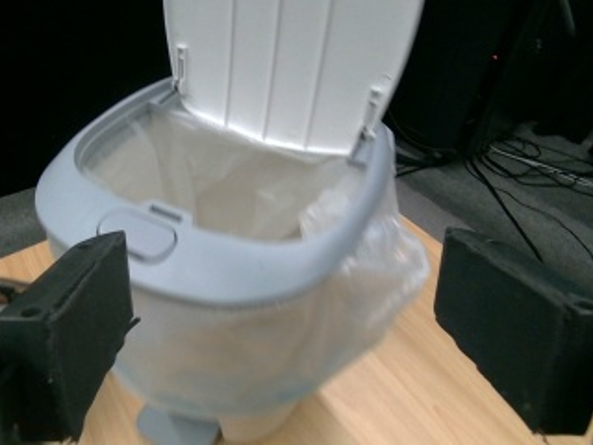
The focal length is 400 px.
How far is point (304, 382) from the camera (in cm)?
23.9
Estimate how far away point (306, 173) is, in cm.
30.0
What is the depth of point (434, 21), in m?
1.424
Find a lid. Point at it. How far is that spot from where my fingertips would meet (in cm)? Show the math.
Where the fingertips would meet: at (281, 245), depth ≈ 11.2 cm
Lid: at (286, 67), depth ≈ 27.3 cm
Forward = object depth - fingertip depth = 27.3 - 11.2 = 16.1 cm
Right of the fingertips ≈ 1.6 cm
Down from the fingertips ≈ -11.1 cm
Total distance = √(forward² + right² + down²) = √(16.1² + 1.6² + (-11.1)²) = 19.6 cm
